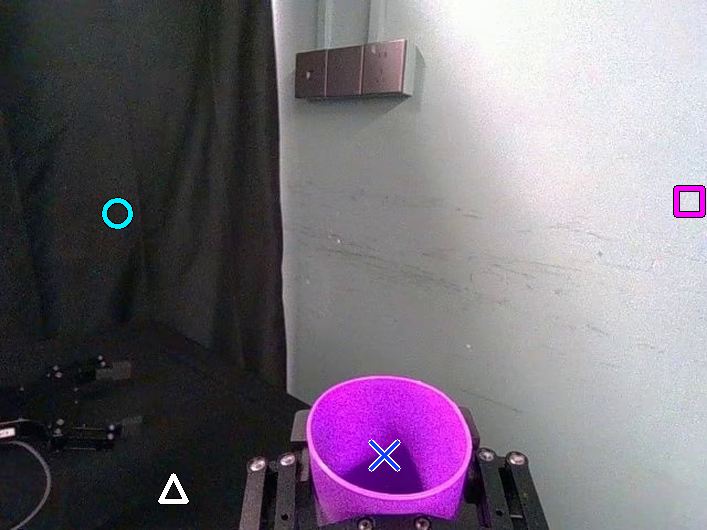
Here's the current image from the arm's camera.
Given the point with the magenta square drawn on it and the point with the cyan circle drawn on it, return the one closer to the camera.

point with the magenta square drawn on it

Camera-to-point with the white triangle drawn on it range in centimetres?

47.7

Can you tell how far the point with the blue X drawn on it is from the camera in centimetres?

15.8

